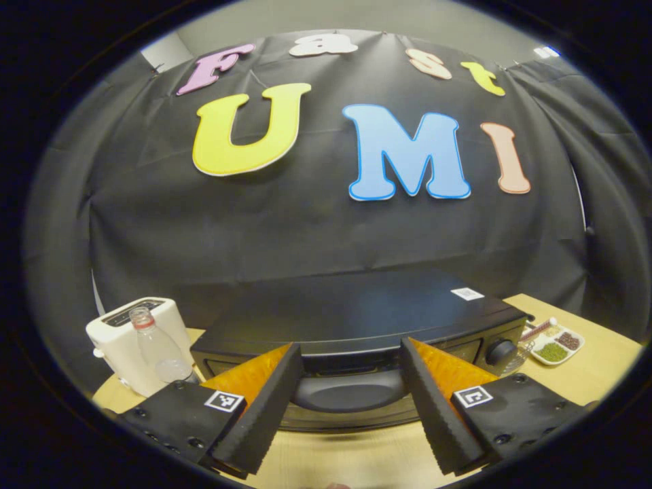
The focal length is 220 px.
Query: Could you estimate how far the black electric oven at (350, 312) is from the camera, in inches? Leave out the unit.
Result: 8.9
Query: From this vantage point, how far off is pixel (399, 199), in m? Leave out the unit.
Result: 0.501
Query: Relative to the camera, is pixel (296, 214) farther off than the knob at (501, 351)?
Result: yes
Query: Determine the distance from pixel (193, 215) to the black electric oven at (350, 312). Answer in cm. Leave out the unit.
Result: 47.1
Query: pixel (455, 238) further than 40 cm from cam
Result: yes
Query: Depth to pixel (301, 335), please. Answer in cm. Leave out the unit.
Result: 18.4
